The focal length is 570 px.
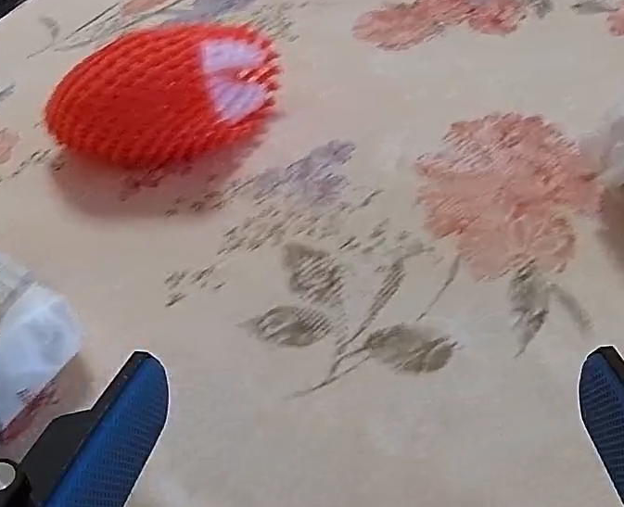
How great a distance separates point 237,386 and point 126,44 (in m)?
0.16

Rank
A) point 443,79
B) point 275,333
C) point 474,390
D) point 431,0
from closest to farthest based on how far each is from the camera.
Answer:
1. point 474,390
2. point 275,333
3. point 443,79
4. point 431,0

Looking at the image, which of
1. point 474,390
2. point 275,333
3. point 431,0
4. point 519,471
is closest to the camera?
point 519,471

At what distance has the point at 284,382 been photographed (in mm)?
201

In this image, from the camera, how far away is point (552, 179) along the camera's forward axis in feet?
0.83

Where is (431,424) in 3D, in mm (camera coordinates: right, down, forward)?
(39, 58, 183)

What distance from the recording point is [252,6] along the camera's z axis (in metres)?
0.41

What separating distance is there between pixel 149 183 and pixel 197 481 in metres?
0.16

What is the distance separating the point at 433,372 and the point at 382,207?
0.09m

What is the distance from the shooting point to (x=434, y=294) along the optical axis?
0.22m

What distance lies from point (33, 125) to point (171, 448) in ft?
0.81

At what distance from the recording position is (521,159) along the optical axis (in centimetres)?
26.5

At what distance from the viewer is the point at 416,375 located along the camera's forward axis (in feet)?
0.65

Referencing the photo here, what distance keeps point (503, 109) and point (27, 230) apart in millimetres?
262

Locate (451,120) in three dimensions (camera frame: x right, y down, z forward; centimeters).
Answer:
(7.3, -7.1, 29.1)

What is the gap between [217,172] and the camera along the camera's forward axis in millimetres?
282

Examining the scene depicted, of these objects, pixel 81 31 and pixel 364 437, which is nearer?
pixel 364 437

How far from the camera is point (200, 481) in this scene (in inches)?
7.01

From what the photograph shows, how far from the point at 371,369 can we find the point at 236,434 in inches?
2.08

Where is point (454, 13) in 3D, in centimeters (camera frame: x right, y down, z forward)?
(10.1, -17.3, 37.6)

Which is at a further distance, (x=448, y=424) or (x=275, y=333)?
(x=275, y=333)

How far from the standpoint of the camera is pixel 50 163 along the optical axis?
0.994ft

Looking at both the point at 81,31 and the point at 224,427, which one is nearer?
the point at 224,427
